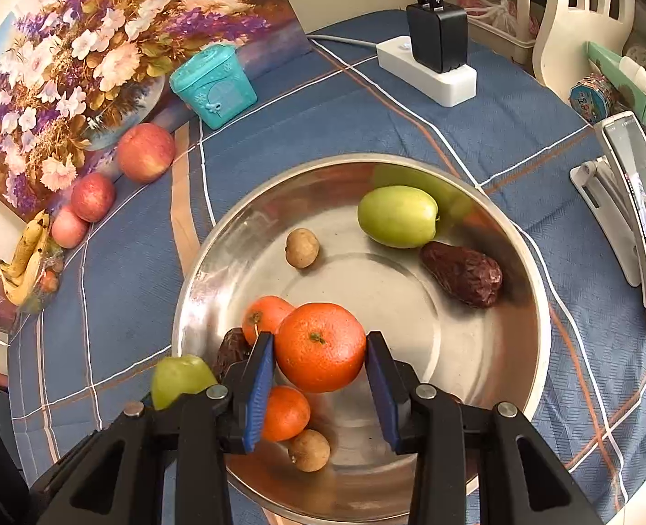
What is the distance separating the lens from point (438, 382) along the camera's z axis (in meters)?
0.15

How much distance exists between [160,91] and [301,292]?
34.9 cm

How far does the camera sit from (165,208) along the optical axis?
0.27m

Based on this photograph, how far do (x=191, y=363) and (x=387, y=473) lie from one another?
0.428 ft

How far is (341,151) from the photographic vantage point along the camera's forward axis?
219mm

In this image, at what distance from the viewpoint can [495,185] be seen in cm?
17.8

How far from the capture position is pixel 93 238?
1.032 feet

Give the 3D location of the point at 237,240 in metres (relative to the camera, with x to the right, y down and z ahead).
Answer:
(-0.063, -0.016, 0.201)

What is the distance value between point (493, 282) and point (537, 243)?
0.07 m

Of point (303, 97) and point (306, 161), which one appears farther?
point (303, 97)

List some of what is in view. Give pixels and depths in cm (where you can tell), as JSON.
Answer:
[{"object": "white power strip", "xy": [429, 72], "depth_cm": 20.6}, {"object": "stand", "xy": [610, 221]}, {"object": "orange", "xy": [320, 347], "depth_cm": 10.5}, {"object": "green fruit", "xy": [398, 222], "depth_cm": 15.7}, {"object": "teal box", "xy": [212, 86], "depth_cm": 25.3}, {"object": "flower painting", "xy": [81, 58]}]

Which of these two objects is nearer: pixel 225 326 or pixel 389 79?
pixel 225 326

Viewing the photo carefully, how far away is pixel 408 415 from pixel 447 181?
0.456 feet

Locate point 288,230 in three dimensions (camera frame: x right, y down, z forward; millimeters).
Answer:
(-26, -24, 209)

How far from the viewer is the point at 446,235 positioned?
0.562 ft

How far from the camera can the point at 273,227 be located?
0.682 feet

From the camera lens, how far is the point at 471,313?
0.15m

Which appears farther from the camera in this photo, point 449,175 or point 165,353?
point 165,353
